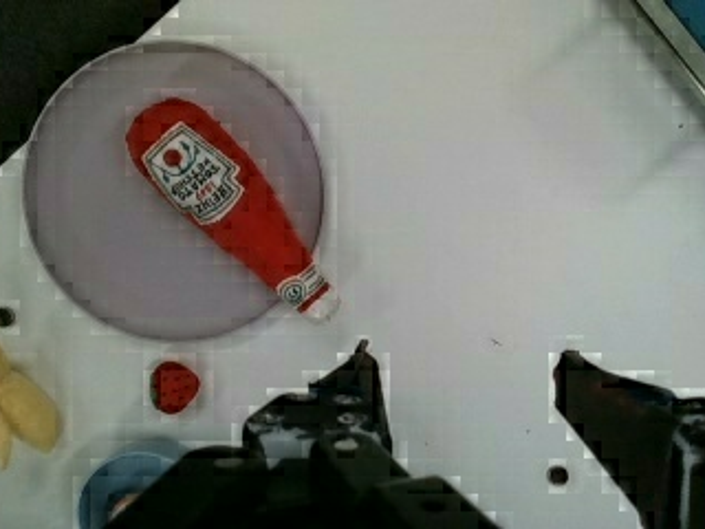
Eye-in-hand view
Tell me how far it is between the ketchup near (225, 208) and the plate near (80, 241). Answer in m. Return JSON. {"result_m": 0.132}
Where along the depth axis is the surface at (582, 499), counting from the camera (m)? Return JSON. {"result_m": 0.579}
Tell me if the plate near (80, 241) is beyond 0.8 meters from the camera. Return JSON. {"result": false}
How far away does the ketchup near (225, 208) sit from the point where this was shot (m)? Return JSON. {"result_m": 0.526}
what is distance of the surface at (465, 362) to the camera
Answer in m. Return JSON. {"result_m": 0.579}
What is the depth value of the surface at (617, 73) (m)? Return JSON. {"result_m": 0.586}
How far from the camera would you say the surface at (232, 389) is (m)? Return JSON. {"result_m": 0.572}
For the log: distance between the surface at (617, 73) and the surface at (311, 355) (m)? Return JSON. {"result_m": 0.355}
